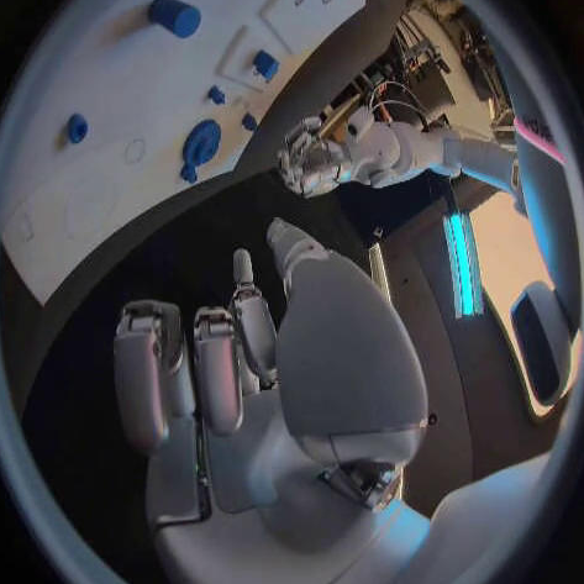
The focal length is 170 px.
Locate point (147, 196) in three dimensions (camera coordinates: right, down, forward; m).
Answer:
(-0.193, -0.103, 0.158)

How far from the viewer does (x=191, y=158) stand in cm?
17.6

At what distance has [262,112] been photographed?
0.243 m

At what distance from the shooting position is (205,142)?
17.0cm

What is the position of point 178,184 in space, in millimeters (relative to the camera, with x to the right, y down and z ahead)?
(-180, -138, 207)

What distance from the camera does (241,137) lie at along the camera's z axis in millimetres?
264

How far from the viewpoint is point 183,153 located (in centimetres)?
16.5

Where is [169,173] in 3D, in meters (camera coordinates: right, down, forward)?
(-0.169, -0.132, 0.171)

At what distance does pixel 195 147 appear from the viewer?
0.547 ft

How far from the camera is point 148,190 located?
15.3 centimetres

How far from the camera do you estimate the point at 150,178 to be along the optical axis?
0.464 feet

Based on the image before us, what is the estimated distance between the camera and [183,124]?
128 mm
